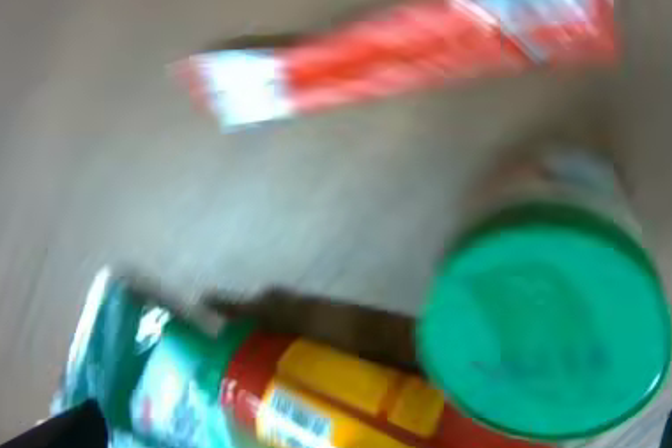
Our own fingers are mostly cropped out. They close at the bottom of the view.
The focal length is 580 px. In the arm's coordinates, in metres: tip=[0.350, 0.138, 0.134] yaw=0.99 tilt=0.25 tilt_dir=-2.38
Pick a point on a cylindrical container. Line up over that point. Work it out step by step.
Cylindrical container: pixel (547, 330)
Where the gripper would land: (431, 299)
Gap right in the picture ≈ 0.027 m
Gap up in the picture ≈ -0.003 m
Picture right, in the arm's axes = (cos(yaw), sin(yaw)) = (cos(0.99), sin(0.99)) = (0.549, 0.836)
Picture up, in the arm's axes = (-sin(yaw), cos(yaw)) = (-0.836, 0.549)
Move = gap right · picture right + gap up · picture up = 0.027 · (0.549, 0.836) + (-0.003) · (-0.836, 0.549) = (0.017, 0.021) m
New position = tip + move = (0.350, 0.138) + (0.017, 0.021) = (0.367, 0.159) m
Distance to move = √(0.017² + 0.021²) = 0.027 m
Lined up before the move (within 0.02 m)? 0.027 ≥ 0.02, so no
